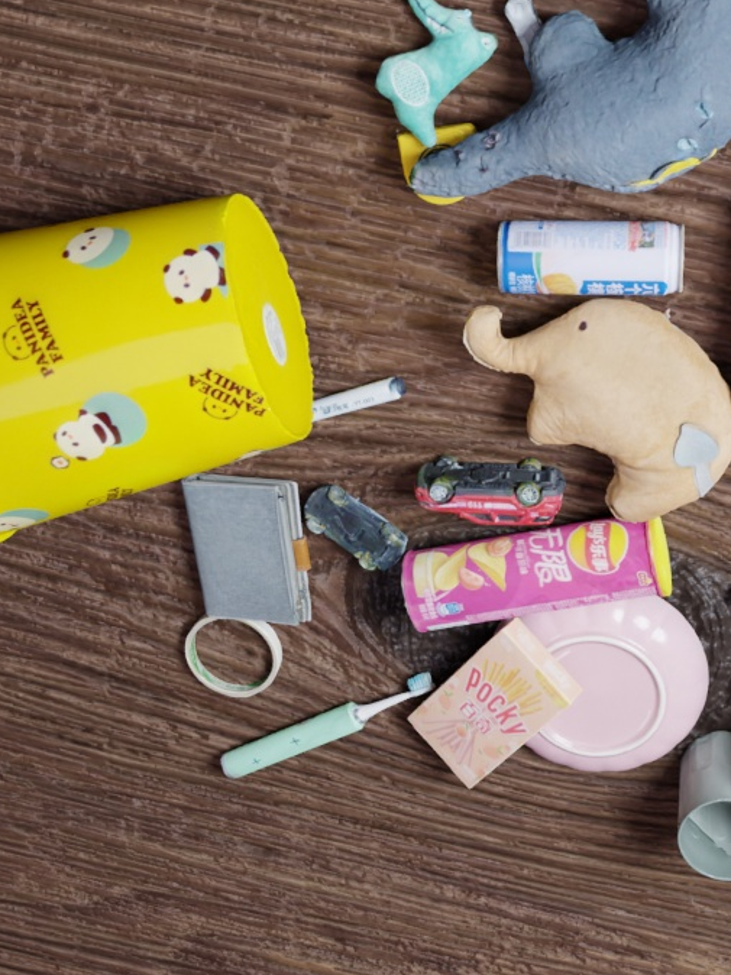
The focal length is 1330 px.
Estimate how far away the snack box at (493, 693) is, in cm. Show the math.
Opposite edges: (437, 754), (550, 653)
Real span across the line of sight ≈ 13.0 cm
Span in pixels = √((550 - 437)² + (754 - 653)²) = 152 px
Depth = focal length · real span / span in pixels = 1330 · 13.0 / 152 = 113.8 cm
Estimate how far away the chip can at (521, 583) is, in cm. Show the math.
Opposite edges: (402, 593), (669, 554)
Real span across the line of sight ≈ 22.0 cm
Span in pixels = √((669 - 402)² + (593 - 554)²) = 270 px
Depth = focal length · real span / span in pixels = 1330 · 22.0 / 270 = 108.4 cm
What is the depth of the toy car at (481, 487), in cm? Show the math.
Opposite edges: (414, 490), (564, 494)
Real span across the line of sight ≈ 12.0 cm
Span in pixels = √((564 - 414)² + (494 - 490)²) = 150 px
Depth = focal length · real span / span in pixels = 1330 · 12.0 / 150 = 106.4 cm
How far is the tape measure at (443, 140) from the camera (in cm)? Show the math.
Opposite edges: (439, 126), (439, 205)
Real span across the line of sight ≈ 5.8 cm
Span in pixels = 205 - 126 = 79 px
Depth = focal length · real span / span in pixels = 1330 · 5.8 / 79 = 97.6 cm
